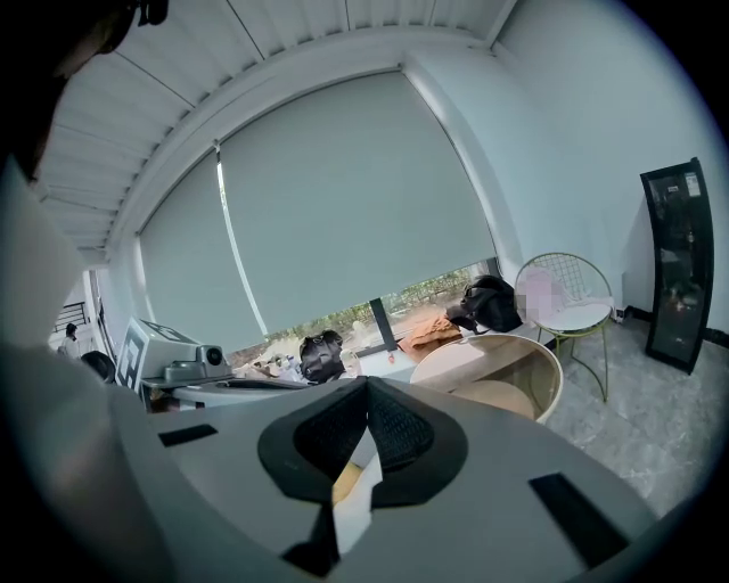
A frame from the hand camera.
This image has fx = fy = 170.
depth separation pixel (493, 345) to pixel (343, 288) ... 307mm
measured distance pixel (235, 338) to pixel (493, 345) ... 1806mm
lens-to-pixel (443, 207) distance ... 988mm
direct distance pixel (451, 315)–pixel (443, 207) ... 692mm
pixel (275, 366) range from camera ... 1111mm
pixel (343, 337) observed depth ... 1390mm
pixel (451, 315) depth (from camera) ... 999mm
